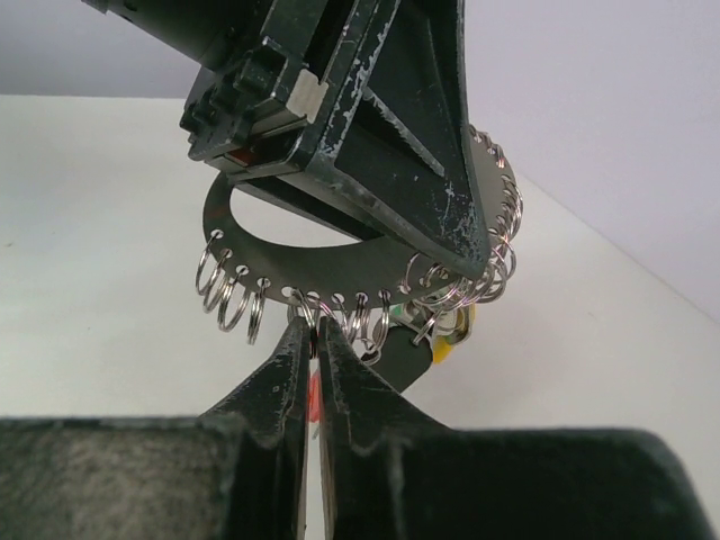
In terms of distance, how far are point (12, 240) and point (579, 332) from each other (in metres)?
0.490

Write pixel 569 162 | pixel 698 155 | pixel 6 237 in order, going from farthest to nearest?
pixel 569 162, pixel 698 155, pixel 6 237

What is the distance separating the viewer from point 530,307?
1.579 ft

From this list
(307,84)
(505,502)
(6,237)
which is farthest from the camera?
(6,237)

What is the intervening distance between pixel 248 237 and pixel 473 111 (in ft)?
2.236

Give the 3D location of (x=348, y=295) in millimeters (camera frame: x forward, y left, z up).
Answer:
(154, 4, -8)

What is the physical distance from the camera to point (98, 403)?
264mm

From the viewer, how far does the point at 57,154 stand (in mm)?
414

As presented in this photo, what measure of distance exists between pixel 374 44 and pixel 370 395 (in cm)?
7.9

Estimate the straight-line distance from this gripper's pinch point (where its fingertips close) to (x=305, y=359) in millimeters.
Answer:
43

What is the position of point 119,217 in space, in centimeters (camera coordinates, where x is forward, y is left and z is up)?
(38.1, 19.7, 4.3)

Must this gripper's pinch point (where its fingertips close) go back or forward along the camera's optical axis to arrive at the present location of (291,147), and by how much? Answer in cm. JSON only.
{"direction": "back", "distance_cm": 4.4}

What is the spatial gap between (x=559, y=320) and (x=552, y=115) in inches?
12.86

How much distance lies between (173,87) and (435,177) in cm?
56.0

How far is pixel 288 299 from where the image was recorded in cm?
15.2

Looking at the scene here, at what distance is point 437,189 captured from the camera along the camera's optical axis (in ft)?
0.479

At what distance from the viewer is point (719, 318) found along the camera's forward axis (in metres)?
0.576

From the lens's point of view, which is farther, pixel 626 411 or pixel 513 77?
pixel 513 77

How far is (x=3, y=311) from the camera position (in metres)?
0.285

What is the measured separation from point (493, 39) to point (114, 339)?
2.172ft

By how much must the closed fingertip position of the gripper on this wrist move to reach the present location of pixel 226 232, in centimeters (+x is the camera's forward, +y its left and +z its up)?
(1.0, 3.0, 3.0)

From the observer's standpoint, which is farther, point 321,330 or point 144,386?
point 144,386

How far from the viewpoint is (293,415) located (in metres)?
0.077

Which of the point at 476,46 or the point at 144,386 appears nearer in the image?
the point at 144,386

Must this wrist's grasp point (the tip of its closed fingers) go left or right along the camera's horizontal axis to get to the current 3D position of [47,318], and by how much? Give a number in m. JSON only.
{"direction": "left", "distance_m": 0.185}

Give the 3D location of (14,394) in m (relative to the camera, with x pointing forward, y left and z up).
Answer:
(0.251, 0.192, -0.069)

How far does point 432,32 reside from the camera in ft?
0.439
